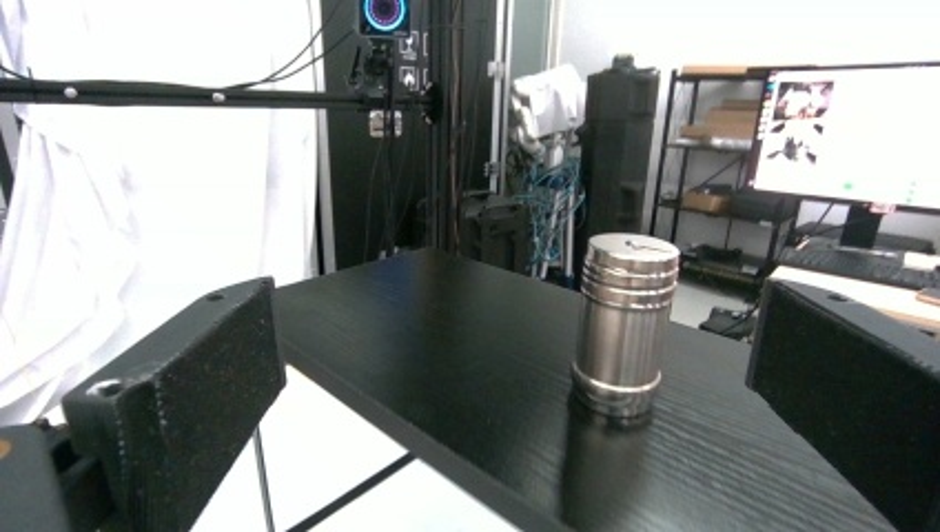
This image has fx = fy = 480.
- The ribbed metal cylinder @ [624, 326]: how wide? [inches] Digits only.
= 1.5
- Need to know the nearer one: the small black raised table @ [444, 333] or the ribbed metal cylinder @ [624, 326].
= ribbed metal cylinder
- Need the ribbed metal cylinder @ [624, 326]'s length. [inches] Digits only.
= 3.4
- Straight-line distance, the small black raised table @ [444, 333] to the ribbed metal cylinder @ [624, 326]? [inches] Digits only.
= 4.9
